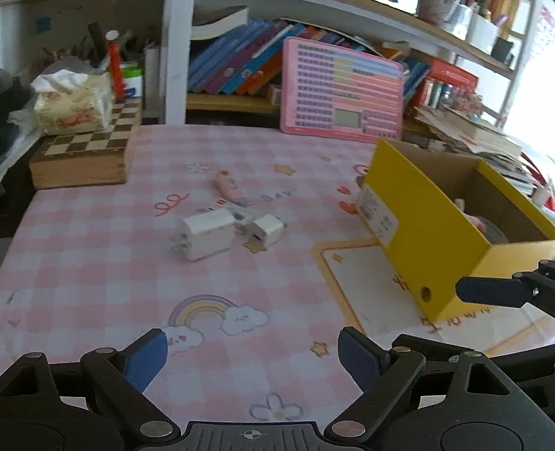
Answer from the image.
Can you tell me whether the wooden chessboard box at pixel (x=86, y=158) or the pink tablet board at pixel (x=343, y=87) is closer to the camera?
=> wooden chessboard box
What's the distance from my viewpoint to the small white charger at pixel (x=266, y=230), in cm? Leave out the unit.
=> 35.5
Depth estimate for point (x=223, y=204), please. (Unit: cm) Leave out the unit.
=> 39.3
From where the camera sits, does the large white charger at pixel (x=204, y=232) lie nearer than the tissue box at pixel (x=73, y=105)?
=> yes
Estimate depth: the yellow cardboard box at pixel (x=428, y=232). (Unit: cm) Leave out the unit.
=> 33.1
Tell me the distance from the camera to the pink stick at pixel (x=229, y=184). (Unit: cm) Leave out the unit.
=> 42.9
